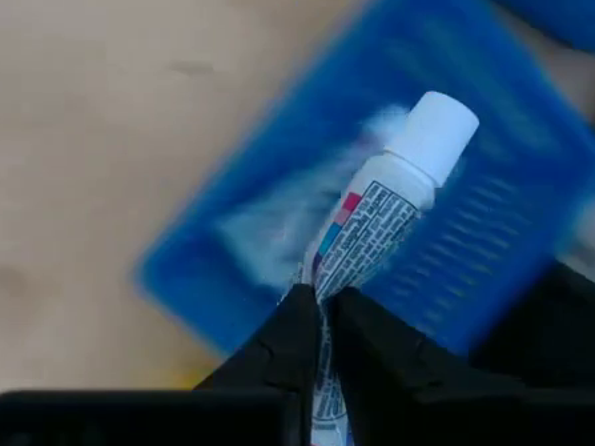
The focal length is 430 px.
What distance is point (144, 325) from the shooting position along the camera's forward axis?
0.688 feet

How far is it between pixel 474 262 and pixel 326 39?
0.414 feet

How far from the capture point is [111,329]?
0.677ft

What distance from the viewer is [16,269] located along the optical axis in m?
0.193

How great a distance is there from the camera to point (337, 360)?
96mm

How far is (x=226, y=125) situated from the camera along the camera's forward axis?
8.07 inches

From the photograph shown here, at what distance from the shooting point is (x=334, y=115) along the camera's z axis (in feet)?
0.658

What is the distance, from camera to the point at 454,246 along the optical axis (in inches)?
7.85

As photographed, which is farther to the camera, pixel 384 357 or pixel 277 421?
pixel 384 357

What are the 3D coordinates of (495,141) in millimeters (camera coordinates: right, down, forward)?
(88, -36, 195)

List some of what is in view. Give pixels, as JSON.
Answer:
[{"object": "white cap", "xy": [441, 121]}, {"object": "thin white tube", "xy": [368, 225]}]

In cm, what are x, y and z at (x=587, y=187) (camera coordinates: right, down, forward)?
(12.7, -1.6, 19.3)

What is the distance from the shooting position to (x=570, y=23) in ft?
0.693

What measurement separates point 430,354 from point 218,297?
0.158 metres

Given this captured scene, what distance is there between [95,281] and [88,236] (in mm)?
22

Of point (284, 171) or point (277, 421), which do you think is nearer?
point (277, 421)

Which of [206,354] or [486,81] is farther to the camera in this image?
[206,354]

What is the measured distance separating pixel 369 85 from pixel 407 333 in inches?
5.79
